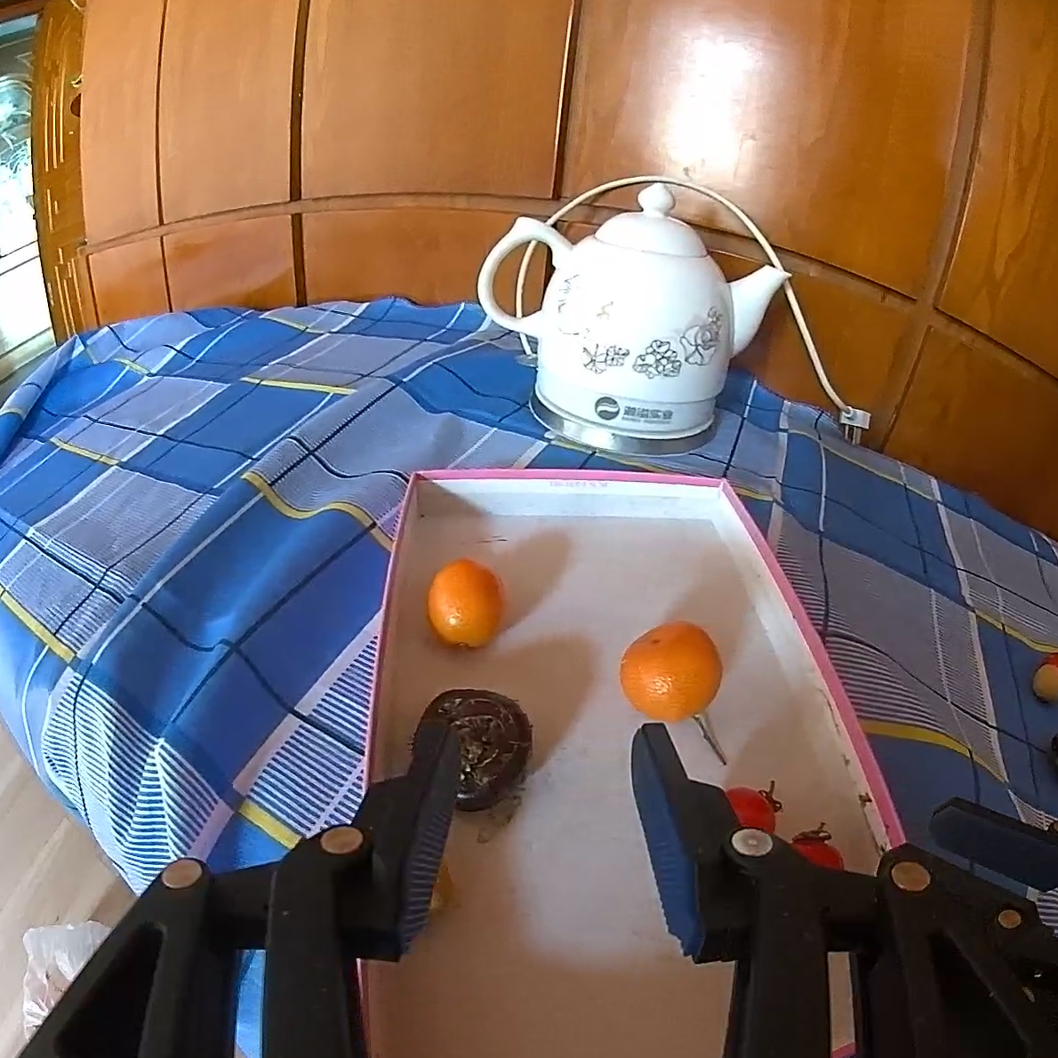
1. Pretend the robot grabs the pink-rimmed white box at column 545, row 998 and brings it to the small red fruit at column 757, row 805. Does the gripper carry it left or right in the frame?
right
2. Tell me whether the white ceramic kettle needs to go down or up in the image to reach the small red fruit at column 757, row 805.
down
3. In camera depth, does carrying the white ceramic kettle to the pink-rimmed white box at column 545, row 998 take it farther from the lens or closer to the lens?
closer
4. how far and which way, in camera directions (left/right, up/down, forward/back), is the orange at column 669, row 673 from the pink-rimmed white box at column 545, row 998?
4.7 centimetres to the right, 9.9 centimetres up, 6.2 centimetres forward
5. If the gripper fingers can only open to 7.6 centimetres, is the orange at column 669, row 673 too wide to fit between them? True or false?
false
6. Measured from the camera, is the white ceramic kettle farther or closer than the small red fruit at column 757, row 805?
farther
